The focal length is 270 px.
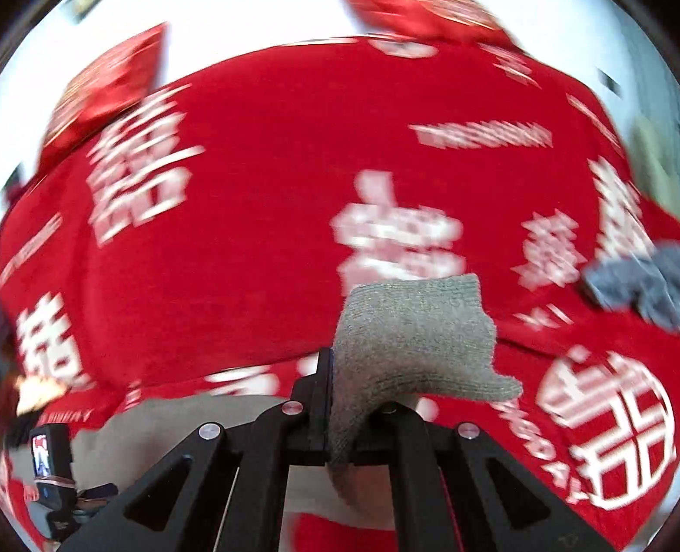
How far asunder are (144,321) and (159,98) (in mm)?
399

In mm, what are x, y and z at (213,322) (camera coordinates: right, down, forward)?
(-195, 70, 374)

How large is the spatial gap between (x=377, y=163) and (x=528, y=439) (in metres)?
0.447

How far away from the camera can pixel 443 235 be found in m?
0.397

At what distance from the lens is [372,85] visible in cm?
34.7

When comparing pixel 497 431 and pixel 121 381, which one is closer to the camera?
pixel 497 431

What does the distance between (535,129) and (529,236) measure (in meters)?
0.246

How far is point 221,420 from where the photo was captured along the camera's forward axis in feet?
1.088

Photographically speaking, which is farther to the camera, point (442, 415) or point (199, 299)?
point (199, 299)

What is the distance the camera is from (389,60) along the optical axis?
0.340 meters

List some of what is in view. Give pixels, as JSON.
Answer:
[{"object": "grey knit garment", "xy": [412, 339]}, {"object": "crumpled blue-grey cloth", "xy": [638, 291]}]

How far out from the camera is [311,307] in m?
0.384

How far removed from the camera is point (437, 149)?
37.6cm

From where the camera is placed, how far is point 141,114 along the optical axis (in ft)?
1.037

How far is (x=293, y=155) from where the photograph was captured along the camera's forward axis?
0.346m

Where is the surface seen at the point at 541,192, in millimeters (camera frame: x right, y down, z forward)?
(412, -176, 415)

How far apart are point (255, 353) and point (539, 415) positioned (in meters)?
0.456
